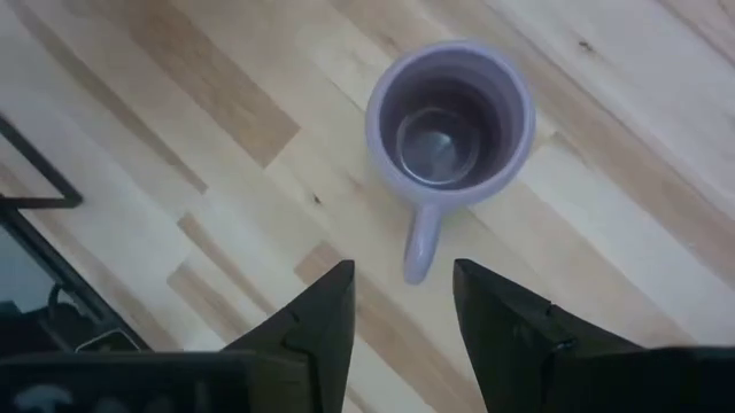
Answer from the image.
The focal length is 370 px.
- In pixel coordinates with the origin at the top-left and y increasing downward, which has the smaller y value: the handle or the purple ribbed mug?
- The purple ribbed mug.
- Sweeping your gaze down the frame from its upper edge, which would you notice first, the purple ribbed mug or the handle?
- The purple ribbed mug.
